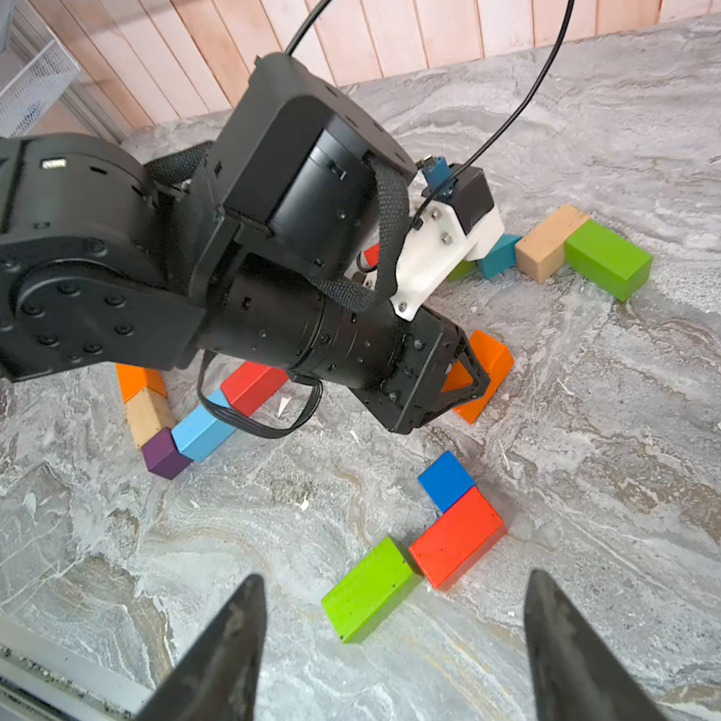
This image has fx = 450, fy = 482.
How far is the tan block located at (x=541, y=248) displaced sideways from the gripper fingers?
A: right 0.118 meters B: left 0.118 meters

A

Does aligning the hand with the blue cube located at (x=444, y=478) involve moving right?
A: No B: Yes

B

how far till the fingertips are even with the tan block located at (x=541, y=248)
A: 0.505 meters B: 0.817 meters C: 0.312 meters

C

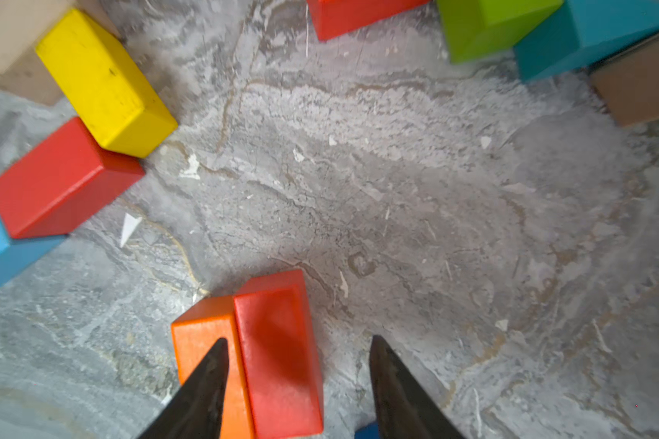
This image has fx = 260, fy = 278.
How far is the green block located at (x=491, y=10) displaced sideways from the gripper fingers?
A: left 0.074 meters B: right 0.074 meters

B

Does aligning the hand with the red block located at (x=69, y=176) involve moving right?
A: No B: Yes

A

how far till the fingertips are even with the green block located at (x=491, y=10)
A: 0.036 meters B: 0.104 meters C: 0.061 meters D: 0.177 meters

C

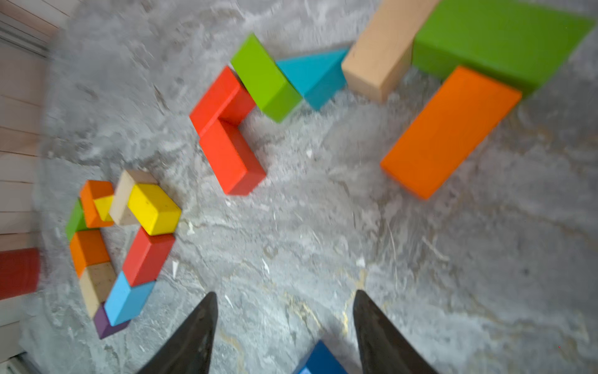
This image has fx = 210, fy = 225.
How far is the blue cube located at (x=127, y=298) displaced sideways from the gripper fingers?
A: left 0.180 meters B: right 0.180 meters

A

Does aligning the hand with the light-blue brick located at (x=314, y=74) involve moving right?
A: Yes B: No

A

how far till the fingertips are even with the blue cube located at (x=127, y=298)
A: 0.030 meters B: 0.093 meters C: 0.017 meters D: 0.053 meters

B

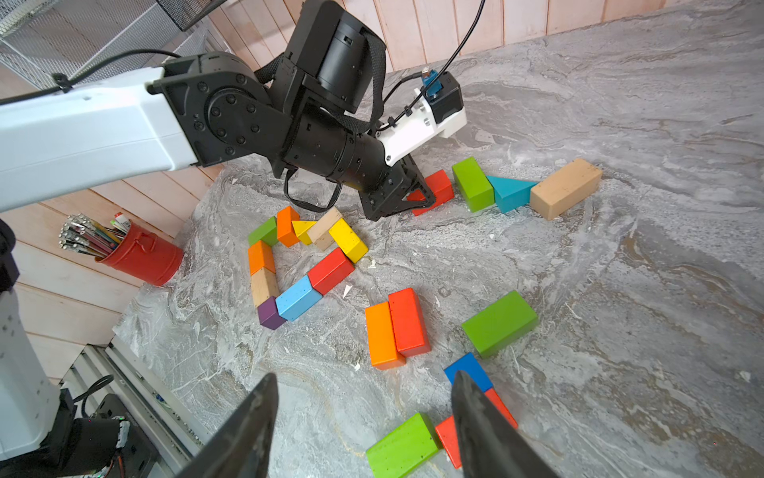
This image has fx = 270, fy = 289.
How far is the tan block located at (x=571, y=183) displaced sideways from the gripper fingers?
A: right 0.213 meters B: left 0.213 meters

A

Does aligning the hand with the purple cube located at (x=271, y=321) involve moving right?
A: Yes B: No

B

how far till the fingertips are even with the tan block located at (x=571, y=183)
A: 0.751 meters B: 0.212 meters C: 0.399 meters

B

